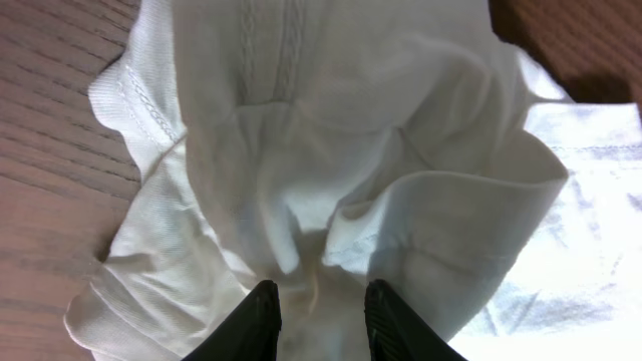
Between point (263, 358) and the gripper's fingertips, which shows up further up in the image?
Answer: In the image, the gripper's fingertips appear further up.
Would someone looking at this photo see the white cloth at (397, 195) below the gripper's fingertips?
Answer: No.
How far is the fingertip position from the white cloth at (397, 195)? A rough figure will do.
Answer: I estimate 0.04m.
